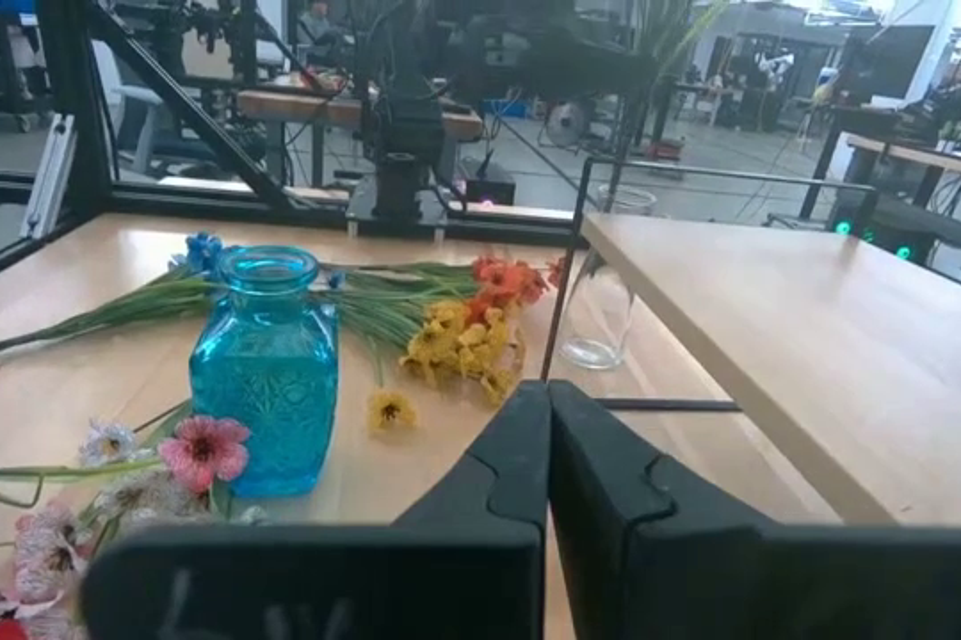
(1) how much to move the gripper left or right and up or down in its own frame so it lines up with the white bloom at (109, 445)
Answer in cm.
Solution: Left: 21.7 cm, down: 11.8 cm.
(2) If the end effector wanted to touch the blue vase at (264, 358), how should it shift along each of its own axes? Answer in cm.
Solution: Left: 11.2 cm, down: 5.3 cm, forward: 14.5 cm.
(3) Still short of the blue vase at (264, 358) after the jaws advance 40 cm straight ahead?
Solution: No.
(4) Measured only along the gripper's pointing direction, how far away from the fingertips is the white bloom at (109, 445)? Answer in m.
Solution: ~0.173 m.
